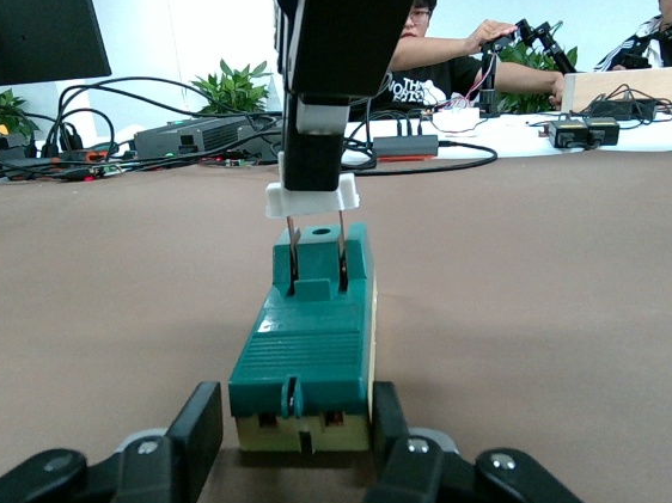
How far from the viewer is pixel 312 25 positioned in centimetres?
12.9

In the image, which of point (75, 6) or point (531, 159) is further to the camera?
point (75, 6)

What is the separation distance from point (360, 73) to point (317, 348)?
91 millimetres

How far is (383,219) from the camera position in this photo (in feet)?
1.294

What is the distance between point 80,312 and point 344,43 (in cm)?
22.0

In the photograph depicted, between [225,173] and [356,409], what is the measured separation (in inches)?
21.17

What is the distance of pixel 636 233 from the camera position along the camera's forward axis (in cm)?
32.5

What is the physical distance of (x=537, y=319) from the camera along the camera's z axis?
0.739 ft

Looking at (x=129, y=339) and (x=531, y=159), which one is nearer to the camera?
(x=129, y=339)

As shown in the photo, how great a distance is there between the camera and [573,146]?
0.697 meters

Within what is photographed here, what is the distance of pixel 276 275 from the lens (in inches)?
8.09

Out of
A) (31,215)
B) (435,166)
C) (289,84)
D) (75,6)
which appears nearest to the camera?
(289,84)

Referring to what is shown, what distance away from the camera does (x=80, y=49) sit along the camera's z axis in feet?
2.540

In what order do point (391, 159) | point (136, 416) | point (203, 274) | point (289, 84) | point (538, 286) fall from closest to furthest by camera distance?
point (289, 84)
point (136, 416)
point (538, 286)
point (203, 274)
point (391, 159)

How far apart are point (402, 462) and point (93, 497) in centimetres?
7.1

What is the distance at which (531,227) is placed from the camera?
0.350 meters

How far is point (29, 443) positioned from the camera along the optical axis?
16.6cm

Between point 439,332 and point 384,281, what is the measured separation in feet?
0.212

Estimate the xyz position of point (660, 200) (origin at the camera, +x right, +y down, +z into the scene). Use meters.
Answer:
(0.276, -0.044, 0.393)

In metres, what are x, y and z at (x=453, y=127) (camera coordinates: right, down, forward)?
(0.250, -0.264, 0.983)

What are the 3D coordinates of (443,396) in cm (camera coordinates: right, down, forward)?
(4.1, 5.5, 17.7)

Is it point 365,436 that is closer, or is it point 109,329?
point 365,436

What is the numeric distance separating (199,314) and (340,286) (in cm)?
9.3
